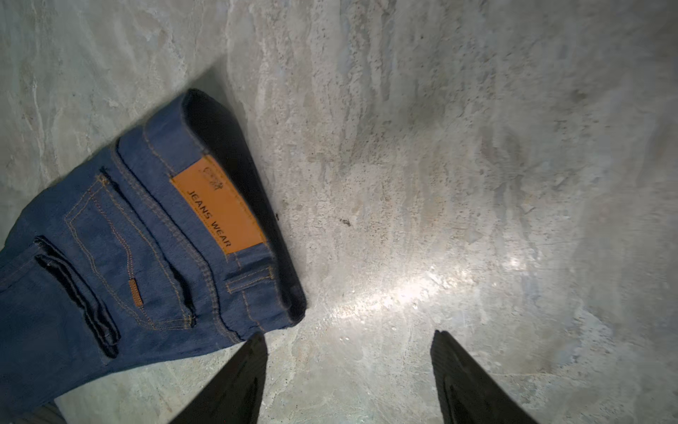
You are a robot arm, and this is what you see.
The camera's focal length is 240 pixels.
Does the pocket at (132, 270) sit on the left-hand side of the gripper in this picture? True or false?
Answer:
True.
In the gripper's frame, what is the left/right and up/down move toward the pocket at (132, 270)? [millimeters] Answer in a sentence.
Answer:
The gripper should go 222 mm to the left and 75 mm down.
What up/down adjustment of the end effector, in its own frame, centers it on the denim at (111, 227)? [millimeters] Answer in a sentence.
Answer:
In gripper coordinates, the vertical correction needed to align with the denim at (111, 227) is 34 mm down.
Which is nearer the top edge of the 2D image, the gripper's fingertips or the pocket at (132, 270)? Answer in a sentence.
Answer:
The pocket at (132, 270) is closer to the top edge than the gripper's fingertips.
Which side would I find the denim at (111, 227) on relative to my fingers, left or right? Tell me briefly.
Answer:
Left.
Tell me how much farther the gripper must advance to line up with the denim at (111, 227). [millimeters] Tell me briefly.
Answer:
Roughly 143 mm.
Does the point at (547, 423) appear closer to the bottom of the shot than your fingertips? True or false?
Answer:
True.
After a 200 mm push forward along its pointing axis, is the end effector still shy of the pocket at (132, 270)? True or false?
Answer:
False.
